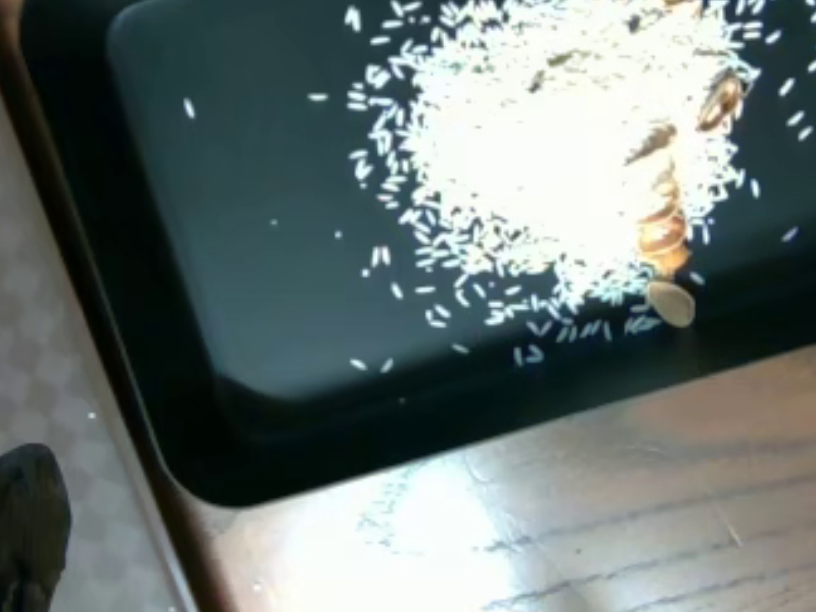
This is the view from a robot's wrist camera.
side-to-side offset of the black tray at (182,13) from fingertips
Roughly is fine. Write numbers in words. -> left: ten centimetres
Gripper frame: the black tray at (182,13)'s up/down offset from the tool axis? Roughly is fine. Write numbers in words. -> up: two centimetres
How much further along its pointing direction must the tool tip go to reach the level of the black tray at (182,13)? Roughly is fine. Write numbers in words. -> twenty-three centimetres
